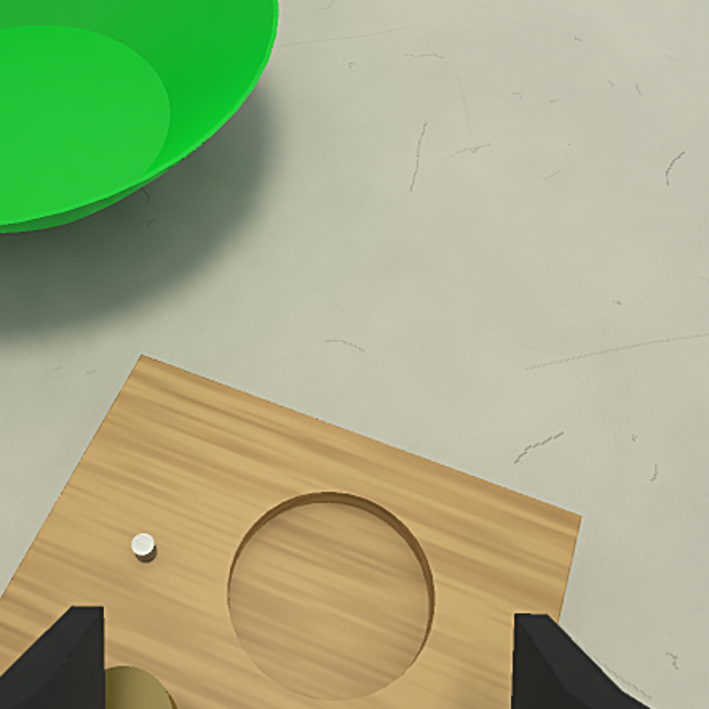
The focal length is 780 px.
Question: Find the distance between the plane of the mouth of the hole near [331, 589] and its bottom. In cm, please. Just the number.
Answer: 0.7

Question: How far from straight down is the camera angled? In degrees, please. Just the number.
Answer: 32

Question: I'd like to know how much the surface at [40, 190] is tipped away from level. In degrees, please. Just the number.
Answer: 0

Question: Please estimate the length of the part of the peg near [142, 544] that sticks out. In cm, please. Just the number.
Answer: 0.6

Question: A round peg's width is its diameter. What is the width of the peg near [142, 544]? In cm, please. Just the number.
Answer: 0.5

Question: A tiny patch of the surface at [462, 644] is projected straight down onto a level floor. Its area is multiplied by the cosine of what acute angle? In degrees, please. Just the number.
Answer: 0

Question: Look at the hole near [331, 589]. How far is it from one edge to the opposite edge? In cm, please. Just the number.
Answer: 4.6

